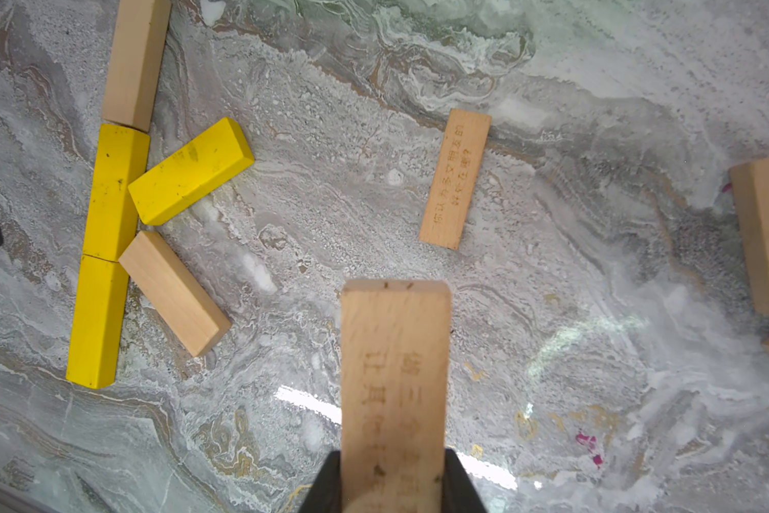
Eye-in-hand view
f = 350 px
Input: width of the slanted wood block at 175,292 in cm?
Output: ~3.4 centimetres
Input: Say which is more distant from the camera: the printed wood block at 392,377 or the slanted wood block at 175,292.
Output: The slanted wood block
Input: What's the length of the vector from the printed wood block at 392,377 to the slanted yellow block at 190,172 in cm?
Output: ~22.6 centimetres
